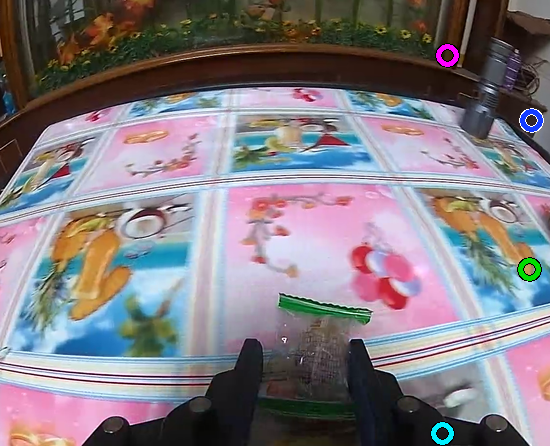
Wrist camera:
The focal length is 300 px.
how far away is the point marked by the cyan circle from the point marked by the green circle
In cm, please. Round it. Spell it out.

Eighteen centimetres

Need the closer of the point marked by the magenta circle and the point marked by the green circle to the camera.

The point marked by the green circle

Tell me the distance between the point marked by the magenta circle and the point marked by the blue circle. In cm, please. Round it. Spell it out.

Fifty-seven centimetres

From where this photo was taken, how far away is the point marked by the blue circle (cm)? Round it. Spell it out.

One hundred four centimetres

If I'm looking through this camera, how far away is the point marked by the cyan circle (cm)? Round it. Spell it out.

Five centimetres

